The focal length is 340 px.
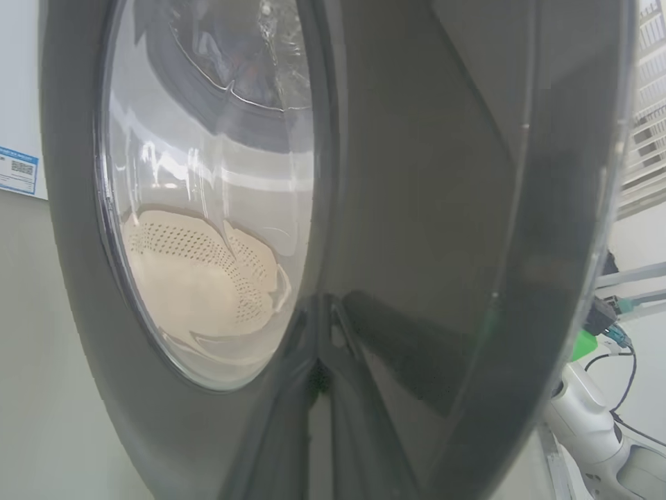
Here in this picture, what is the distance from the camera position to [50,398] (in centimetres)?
47.1

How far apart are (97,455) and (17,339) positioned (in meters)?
0.212

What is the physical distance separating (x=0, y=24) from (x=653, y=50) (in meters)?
1.705

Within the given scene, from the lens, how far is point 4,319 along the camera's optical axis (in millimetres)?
471

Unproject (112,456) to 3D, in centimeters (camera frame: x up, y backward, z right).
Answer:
(-32.5, -49.5, -34.8)

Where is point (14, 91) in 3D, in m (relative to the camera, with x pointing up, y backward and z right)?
(0.212, -0.429, -0.422)

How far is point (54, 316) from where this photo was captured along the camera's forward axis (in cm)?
51.8

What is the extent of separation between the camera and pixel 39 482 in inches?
16.59

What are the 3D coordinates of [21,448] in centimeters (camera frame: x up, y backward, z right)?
(-27.4, -42.5, -43.2)

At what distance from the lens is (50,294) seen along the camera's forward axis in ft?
1.725

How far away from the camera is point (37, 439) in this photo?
0.440m

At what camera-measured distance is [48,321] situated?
0.510m

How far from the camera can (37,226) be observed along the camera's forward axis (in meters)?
0.549

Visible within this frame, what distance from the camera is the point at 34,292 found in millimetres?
512
